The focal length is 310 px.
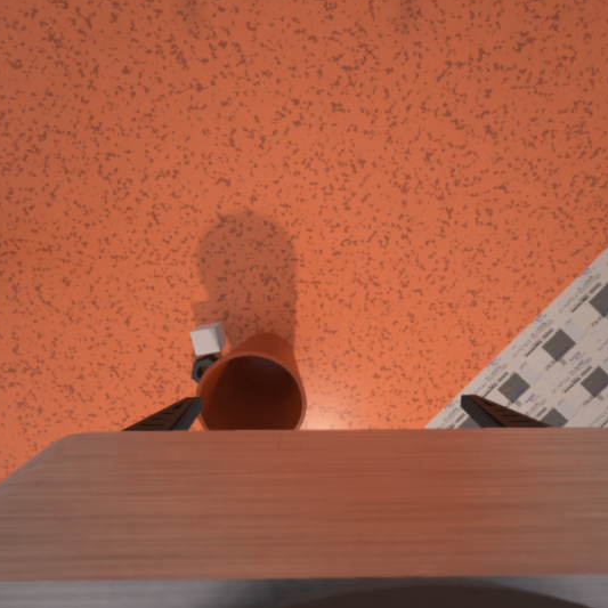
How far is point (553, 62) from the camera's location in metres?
0.250

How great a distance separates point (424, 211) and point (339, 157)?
8.9 cm

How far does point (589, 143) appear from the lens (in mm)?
262

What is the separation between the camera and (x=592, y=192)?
269mm

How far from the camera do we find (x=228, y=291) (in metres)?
0.287

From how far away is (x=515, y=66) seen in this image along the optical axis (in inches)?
9.88

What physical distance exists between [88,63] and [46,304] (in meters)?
0.209

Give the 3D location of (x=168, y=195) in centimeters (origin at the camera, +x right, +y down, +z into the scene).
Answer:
(-11.9, -9.5, 27.1)

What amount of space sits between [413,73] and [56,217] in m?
0.330

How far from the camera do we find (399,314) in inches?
11.43

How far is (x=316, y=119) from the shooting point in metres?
0.259

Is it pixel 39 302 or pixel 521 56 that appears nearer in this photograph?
pixel 521 56

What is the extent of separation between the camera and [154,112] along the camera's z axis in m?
0.258

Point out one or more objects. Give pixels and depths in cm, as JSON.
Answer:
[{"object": "cup", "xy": [253, 388], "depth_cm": 28.9}, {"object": "block", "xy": [208, 338], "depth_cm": 27.2}, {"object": "nut", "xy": [199, 369], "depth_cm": 29.3}]

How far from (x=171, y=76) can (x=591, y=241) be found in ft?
1.294

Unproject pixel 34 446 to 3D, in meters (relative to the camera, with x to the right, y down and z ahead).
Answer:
(-0.274, 0.145, 0.317)
